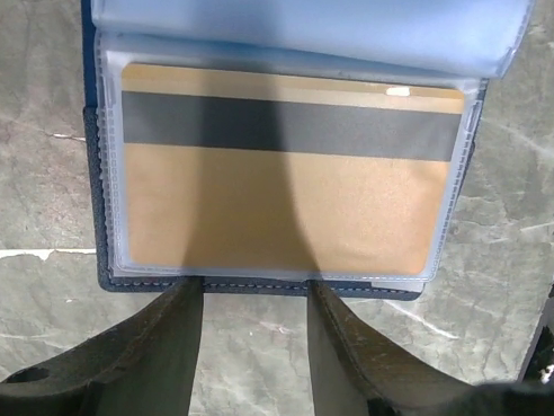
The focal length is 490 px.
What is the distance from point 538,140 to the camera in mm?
144

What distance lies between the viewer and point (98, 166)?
0.424 ft

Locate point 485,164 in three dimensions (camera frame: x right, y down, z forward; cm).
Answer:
(6.2, -1.3, 14.6)

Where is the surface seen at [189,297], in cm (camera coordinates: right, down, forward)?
(-2.3, 2.3, 12.4)

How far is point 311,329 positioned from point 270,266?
0.070ft

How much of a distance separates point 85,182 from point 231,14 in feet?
0.21

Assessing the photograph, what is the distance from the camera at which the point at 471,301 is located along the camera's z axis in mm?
169

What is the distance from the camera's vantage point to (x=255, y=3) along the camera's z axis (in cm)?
11.0

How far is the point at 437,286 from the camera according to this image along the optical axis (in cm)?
16.5

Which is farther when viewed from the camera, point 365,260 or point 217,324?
point 217,324

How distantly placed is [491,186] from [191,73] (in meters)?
0.10

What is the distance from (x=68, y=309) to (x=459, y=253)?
5.15 inches

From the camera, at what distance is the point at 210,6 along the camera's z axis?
10.9 centimetres

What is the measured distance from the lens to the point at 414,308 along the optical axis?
0.554 ft

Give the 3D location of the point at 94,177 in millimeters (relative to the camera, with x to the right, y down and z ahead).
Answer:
(-50, -8, 134)

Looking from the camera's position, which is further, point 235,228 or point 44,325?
point 44,325

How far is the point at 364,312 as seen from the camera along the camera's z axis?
168mm

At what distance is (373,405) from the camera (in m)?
0.06

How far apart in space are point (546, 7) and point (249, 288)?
0.11m

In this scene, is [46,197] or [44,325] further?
[44,325]

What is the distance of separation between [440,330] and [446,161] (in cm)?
7.4
